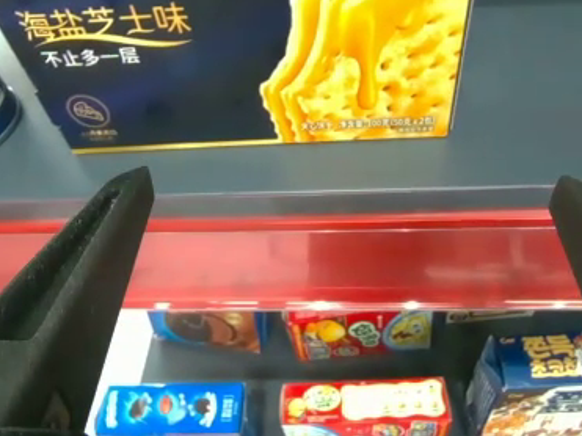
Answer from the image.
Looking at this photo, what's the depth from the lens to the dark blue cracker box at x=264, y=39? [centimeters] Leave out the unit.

17.7

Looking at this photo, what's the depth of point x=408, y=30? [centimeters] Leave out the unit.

16.8

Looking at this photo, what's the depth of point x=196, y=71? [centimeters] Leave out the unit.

19.2

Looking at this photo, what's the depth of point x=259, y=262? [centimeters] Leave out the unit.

21.1

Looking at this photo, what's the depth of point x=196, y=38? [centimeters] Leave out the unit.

18.1

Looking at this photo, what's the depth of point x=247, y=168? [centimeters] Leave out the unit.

21.2

